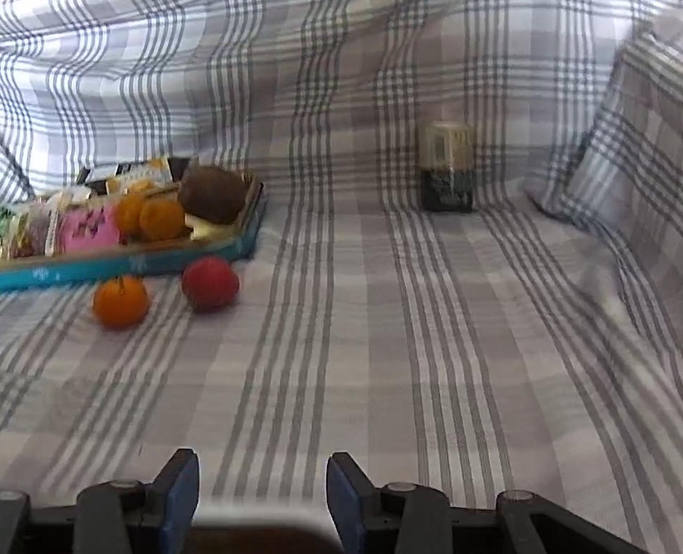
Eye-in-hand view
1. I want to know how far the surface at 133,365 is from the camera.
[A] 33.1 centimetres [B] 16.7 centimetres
[A] 33.1 centimetres
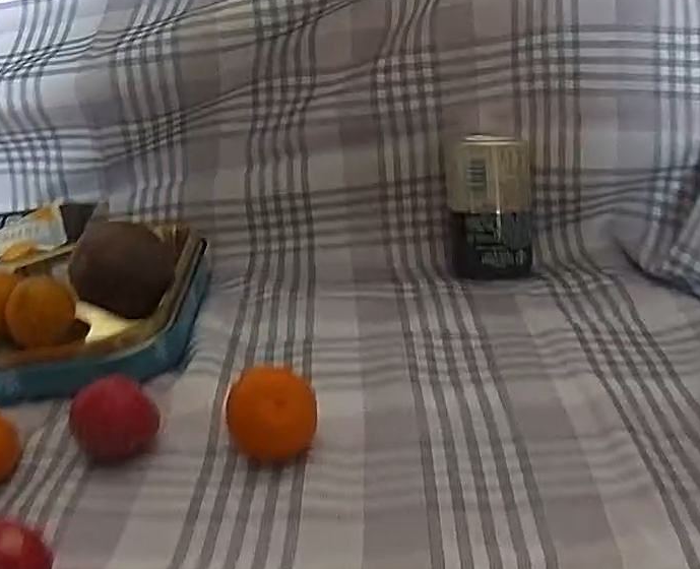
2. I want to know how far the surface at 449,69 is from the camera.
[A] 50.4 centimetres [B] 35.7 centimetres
[A] 50.4 centimetres
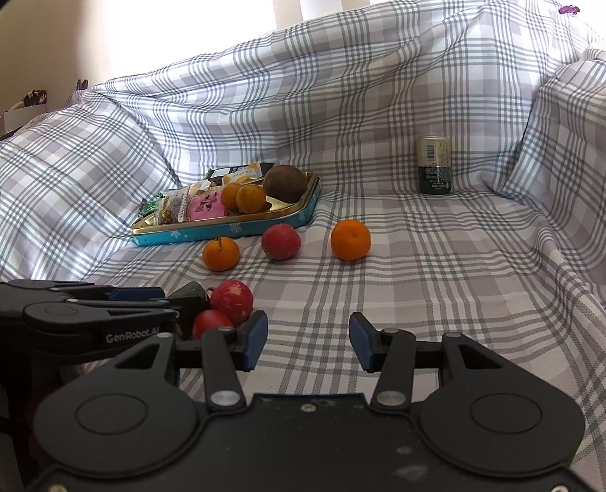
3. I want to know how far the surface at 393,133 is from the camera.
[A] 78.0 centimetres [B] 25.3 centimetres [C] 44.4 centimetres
[C] 44.4 centimetres
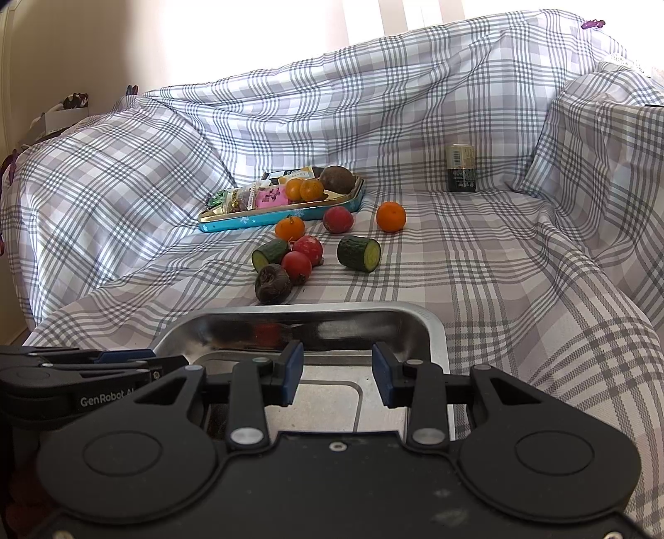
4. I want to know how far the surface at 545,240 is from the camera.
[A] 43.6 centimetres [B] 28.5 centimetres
[B] 28.5 centimetres
